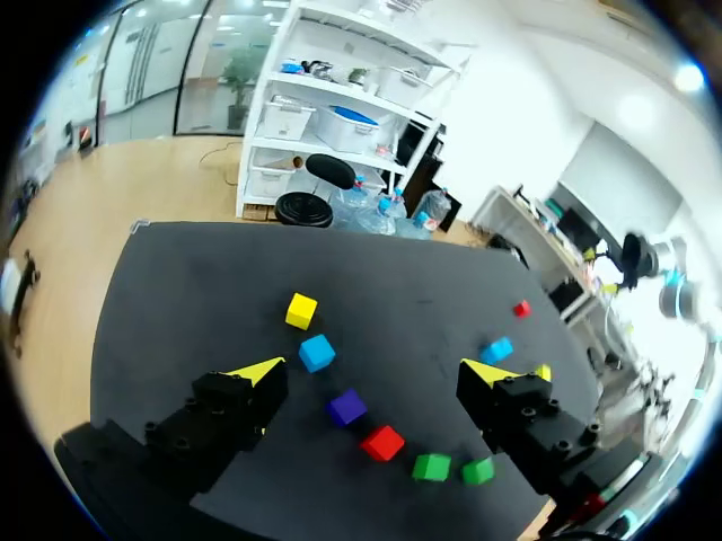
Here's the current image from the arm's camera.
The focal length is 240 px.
Give me the depth of the surface at (x=483, y=239). (Unit: m) Tell me briefly. 2.73 m or so.
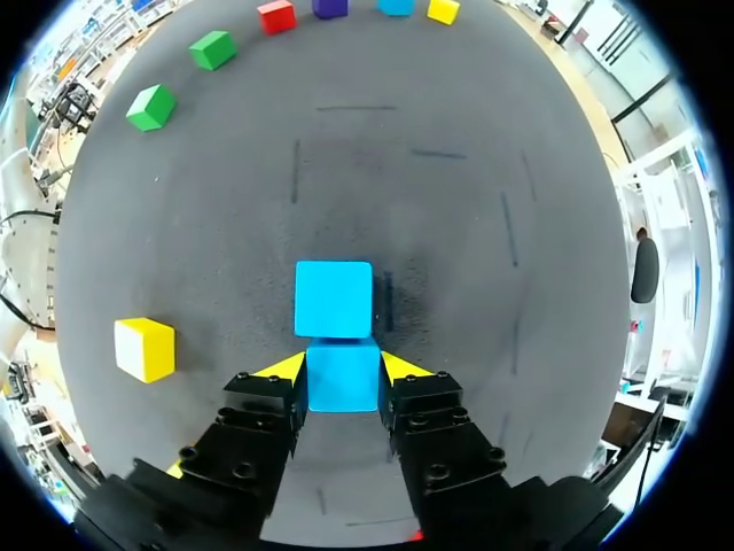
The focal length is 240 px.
Give me the depth of the surface at (x=323, y=71). (Unit: m) Tell me briefly. 0.14 m or so.
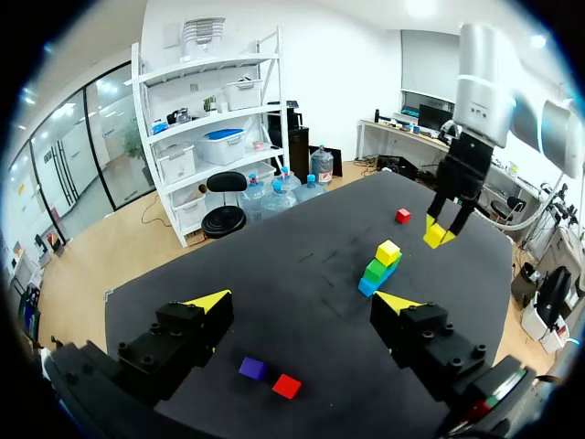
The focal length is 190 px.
Give me the depth of the surface at (x=249, y=63). (Unit: m) Tell me briefly. 1.26 m or so.
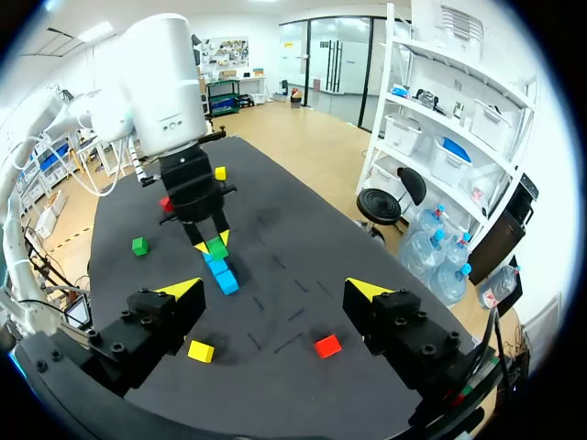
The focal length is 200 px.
Give me the depth of the surface at (x=121, y=219). (Unit: m) Tell me briefly. 0.45 m or so.
